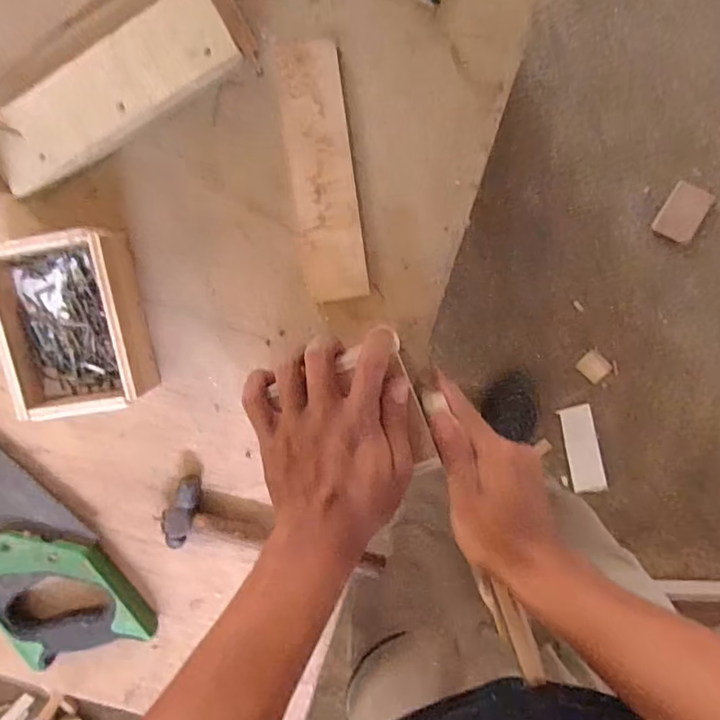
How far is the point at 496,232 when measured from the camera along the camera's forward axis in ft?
3.755

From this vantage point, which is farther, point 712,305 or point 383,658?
point 712,305

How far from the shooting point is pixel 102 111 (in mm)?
373

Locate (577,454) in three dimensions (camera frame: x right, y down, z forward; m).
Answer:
(0.483, 0.211, 1.218)

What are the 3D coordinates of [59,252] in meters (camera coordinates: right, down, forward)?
(-0.222, -0.079, 0.405)

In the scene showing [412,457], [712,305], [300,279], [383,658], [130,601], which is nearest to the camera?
[412,457]

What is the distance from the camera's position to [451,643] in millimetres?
514

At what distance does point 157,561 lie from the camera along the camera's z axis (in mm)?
482

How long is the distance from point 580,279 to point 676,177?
26.5 cm

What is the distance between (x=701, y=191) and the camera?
1.088 meters

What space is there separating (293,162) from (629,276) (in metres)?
0.967

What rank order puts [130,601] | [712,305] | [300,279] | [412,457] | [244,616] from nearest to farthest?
1. [244,616]
2. [412,457]
3. [300,279]
4. [130,601]
5. [712,305]

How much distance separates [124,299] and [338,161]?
7.62 inches

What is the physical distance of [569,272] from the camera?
115.2 centimetres

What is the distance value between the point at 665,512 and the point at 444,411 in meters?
1.051

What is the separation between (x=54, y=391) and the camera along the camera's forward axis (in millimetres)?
425

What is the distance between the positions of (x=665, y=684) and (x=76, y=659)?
18.83 inches

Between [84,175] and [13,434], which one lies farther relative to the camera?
[13,434]

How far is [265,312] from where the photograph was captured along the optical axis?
431 mm

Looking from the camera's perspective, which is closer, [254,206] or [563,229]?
[254,206]

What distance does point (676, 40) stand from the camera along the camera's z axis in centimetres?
103.9

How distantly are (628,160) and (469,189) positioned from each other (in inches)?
34.08

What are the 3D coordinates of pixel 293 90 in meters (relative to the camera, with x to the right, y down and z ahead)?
(-0.047, -0.188, 0.383)
